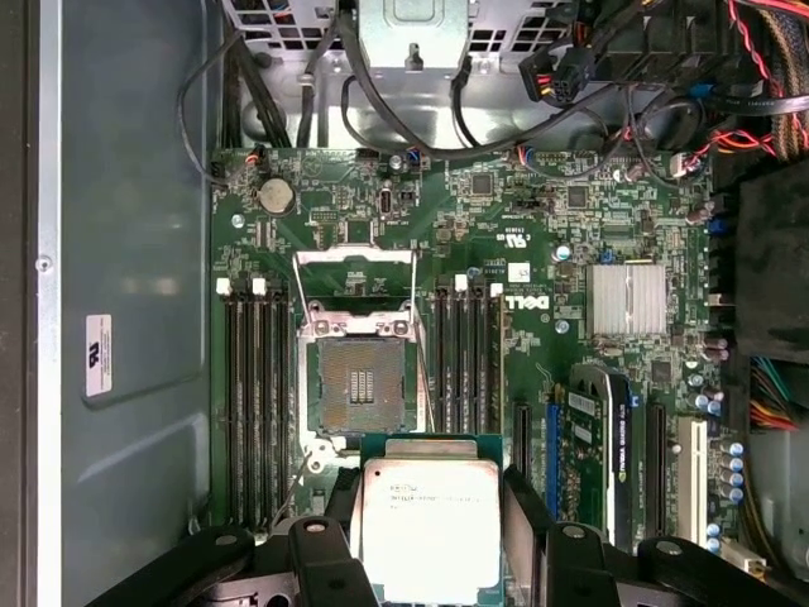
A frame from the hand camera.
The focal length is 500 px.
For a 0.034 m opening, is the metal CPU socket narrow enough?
no
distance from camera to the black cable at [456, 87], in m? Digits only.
0.31
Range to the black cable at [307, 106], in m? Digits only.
0.31
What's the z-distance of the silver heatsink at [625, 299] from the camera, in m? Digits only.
0.29
